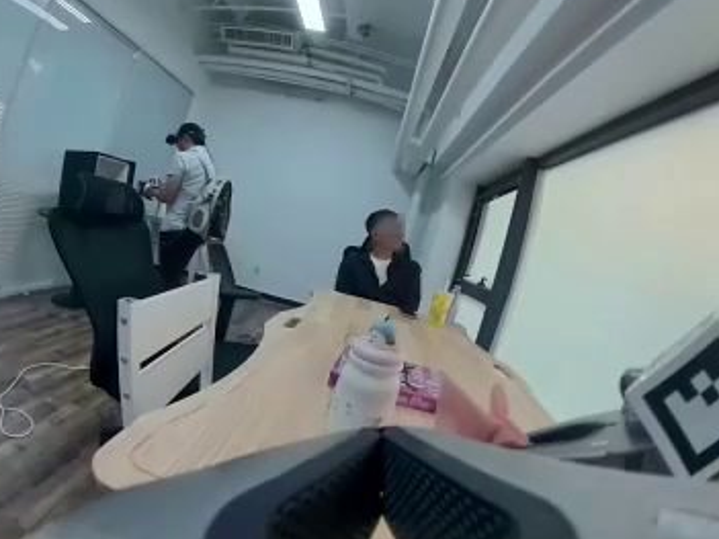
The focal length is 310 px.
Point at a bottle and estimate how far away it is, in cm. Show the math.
Location: (373, 365)
Edges: (342, 371), (397, 388)
Size in the image = √((397 - 342)² + (388 - 371)²) = 58 px
True size ≈ 6.6 cm
Depth = focal length × true size / size in the image = 310 × 6.6 / 58 = 35.3 cm
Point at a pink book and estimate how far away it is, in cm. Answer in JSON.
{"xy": [418, 384], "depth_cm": 60.3}
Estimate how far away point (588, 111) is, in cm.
101.9
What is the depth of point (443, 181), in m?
2.86
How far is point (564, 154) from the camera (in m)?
1.36
